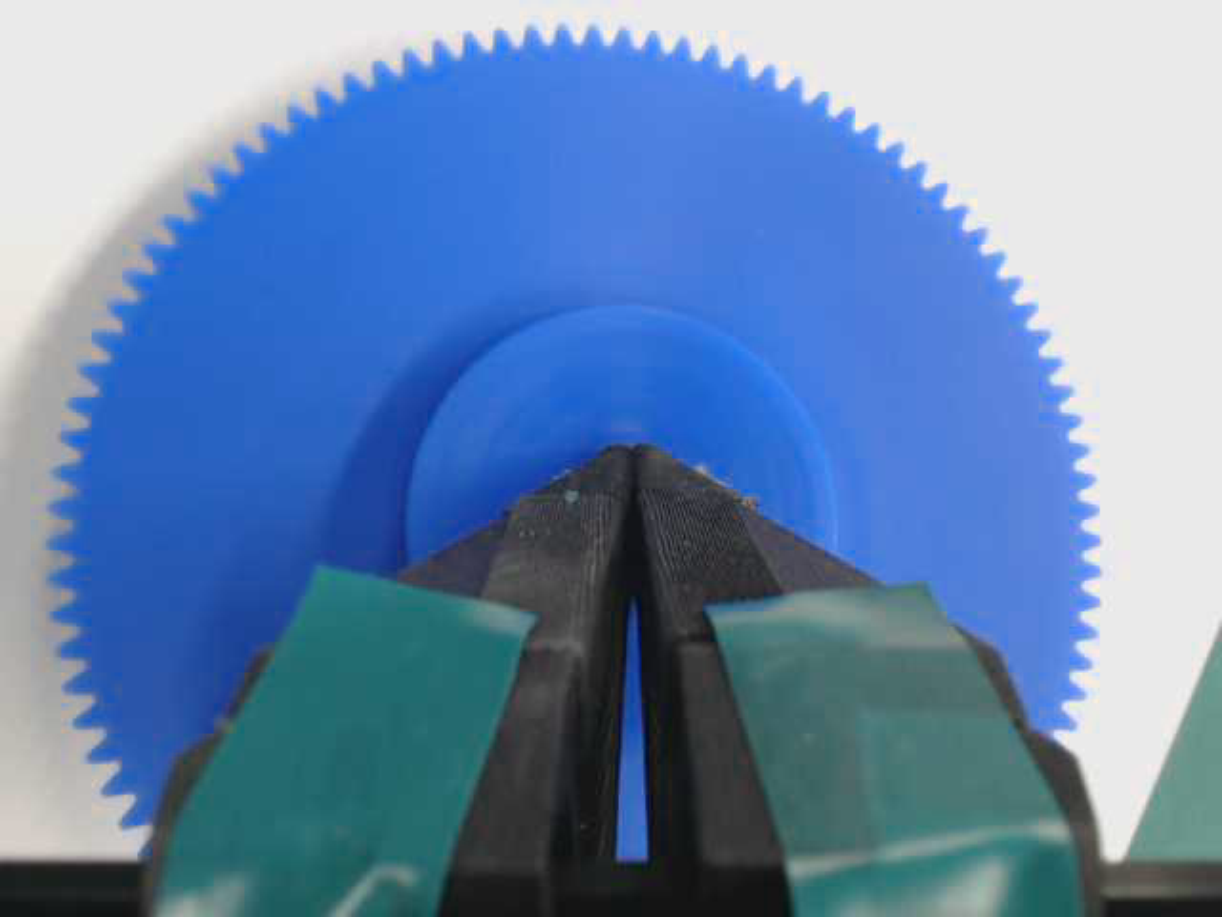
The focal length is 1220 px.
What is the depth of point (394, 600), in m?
0.088
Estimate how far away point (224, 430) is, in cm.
15.5
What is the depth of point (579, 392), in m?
0.162
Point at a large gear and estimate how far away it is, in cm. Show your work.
Position in the image: (485, 191)
Edge pixels: (81, 453), (1039, 354)
Size in pixels = sqrt((1039 - 81)^2 + (453 - 354)^2) = 963 px
Physical size: about 11.8 cm
Depth = focal length * physical size / size in pixels = 1220 * 11.8 / 963 = 14.9 cm
